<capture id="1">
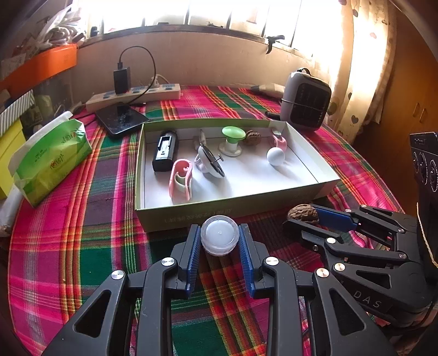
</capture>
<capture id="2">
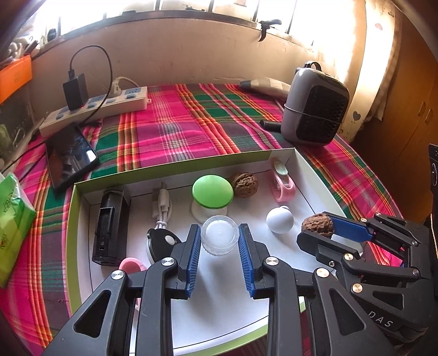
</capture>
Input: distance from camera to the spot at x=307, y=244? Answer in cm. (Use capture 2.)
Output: 11.7
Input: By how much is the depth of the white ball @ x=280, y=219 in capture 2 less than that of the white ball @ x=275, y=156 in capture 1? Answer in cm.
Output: 8.2
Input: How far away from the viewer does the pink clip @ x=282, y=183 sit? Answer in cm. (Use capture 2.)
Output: 16.5
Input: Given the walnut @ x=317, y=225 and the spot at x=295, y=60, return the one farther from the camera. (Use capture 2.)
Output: spot at x=295, y=60
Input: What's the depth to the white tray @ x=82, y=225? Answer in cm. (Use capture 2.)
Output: 11.2
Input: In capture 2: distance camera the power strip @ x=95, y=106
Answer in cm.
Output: 22.4
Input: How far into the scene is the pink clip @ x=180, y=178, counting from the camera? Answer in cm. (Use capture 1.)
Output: 17.5
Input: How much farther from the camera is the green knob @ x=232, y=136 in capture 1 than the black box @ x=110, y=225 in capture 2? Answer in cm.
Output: 10.6
